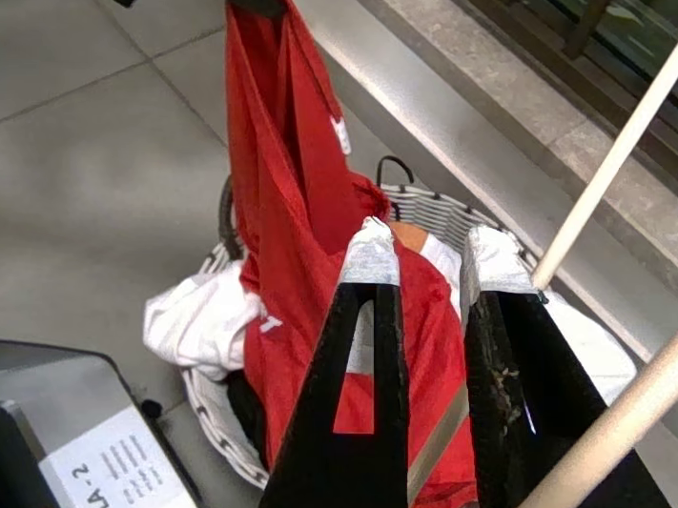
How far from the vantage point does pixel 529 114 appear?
84.3cm

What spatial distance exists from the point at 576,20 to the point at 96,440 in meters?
0.784

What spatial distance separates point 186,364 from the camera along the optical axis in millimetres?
571

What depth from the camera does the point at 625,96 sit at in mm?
806

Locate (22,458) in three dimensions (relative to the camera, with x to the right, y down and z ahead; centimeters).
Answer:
(-29.6, 19.2, 59.7)

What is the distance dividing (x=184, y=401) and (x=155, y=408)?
17.0 cm

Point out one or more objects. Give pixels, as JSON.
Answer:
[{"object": "white hanger", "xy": [650, 104]}]

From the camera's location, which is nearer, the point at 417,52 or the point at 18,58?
the point at 417,52

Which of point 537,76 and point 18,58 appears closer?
point 537,76

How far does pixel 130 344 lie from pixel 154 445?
0.323 m

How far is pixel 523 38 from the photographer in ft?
2.849

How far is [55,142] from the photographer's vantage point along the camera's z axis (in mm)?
1063

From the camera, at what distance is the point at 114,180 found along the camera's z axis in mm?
1036

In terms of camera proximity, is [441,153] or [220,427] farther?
[441,153]

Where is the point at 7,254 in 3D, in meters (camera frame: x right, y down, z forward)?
(-0.492, 0.000, 0.958)

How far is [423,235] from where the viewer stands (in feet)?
2.094

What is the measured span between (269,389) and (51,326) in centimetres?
49.2

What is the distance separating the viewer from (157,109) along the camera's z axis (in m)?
1.115
